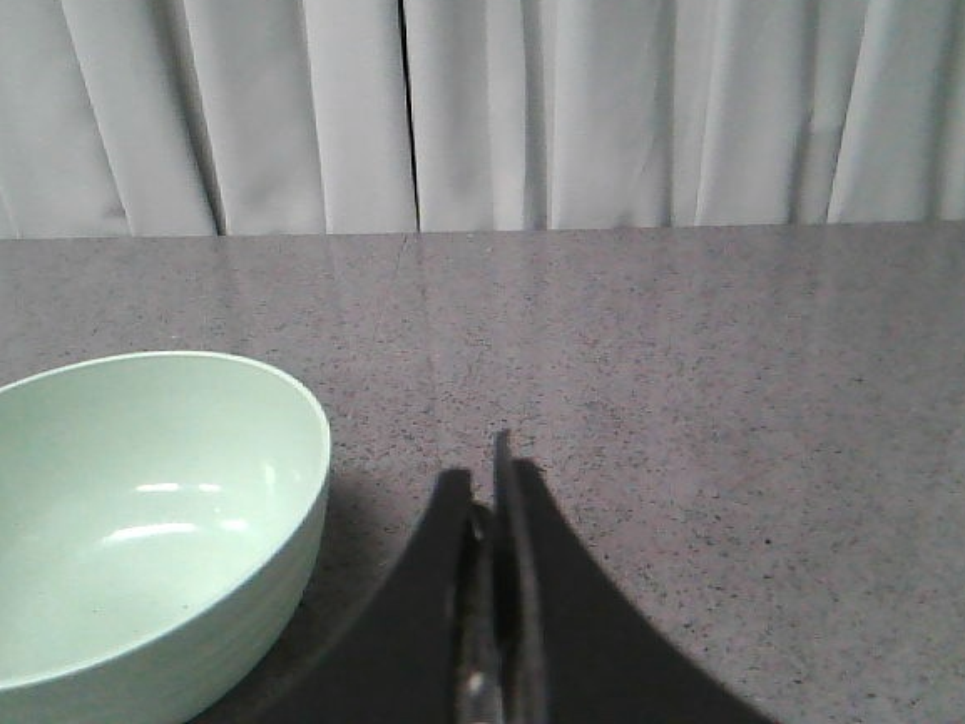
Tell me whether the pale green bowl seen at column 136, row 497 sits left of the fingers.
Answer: Yes
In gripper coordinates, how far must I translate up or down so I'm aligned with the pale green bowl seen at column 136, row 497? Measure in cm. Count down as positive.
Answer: 17.4
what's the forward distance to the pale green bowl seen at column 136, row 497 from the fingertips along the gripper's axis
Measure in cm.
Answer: 26.8
